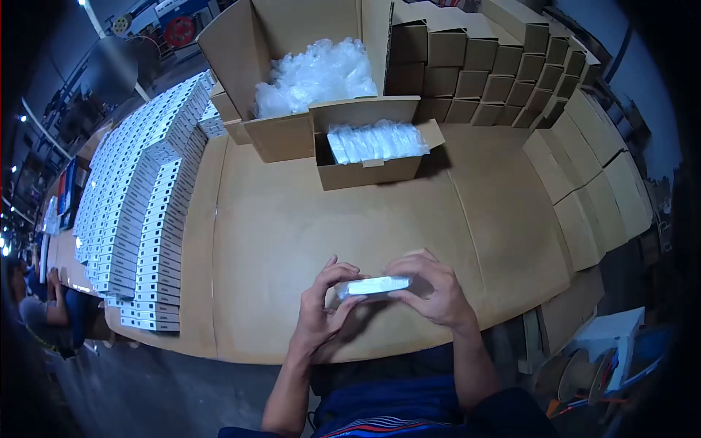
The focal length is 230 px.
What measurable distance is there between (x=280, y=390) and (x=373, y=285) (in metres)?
0.252

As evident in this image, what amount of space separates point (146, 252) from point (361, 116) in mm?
598

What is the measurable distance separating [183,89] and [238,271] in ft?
1.889

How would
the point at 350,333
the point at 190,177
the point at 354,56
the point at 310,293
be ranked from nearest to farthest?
the point at 310,293 < the point at 350,333 < the point at 354,56 < the point at 190,177

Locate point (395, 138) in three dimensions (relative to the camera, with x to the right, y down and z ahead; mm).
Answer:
(103, -167, 434)

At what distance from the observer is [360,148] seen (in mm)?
430

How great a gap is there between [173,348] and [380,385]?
496 mm

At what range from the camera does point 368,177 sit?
0.487m

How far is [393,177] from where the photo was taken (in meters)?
0.492

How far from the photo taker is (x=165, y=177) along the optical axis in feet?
1.504

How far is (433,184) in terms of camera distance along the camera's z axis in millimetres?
507

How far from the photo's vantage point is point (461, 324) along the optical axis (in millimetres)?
267

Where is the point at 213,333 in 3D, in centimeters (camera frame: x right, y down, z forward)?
(-29.6, 25.6, 39.6)

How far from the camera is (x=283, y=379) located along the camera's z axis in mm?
294

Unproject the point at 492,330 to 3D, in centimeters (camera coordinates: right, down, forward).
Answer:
(84.1, 63.4, 97.0)

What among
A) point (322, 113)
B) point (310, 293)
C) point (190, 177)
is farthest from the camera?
point (190, 177)

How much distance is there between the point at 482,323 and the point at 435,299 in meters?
0.226

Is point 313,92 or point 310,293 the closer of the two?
point 310,293

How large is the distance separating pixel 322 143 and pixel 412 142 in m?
0.193

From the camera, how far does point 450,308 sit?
10.30 inches

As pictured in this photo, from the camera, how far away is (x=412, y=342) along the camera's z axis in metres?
0.381

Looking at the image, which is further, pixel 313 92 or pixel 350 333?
pixel 313 92
